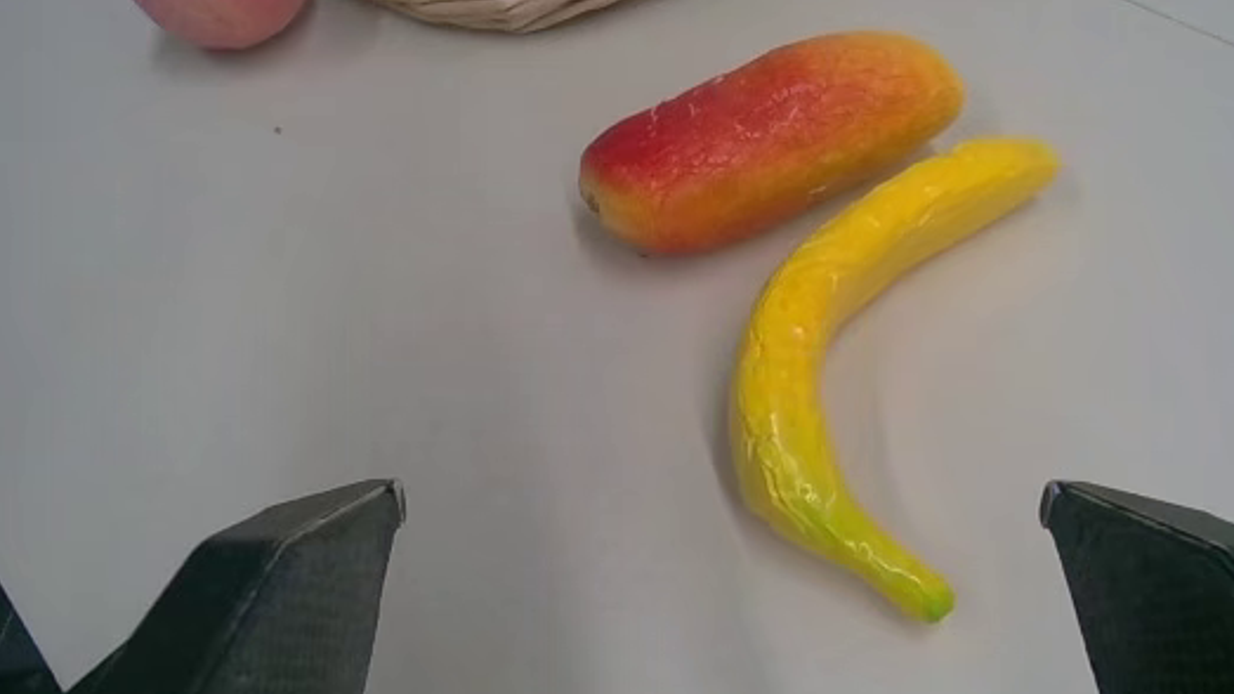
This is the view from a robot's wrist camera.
Give me the longest visible dimension of the mango located at [772, 135]. [cm] No need to be exact.
approximately 11 cm

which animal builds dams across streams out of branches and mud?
Beavers build dams out of branches and mud.

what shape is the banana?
long and curved, tapering at the ends

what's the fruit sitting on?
It's sitting on a plain, light grey or whitish surface.

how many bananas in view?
There is one banana in view.

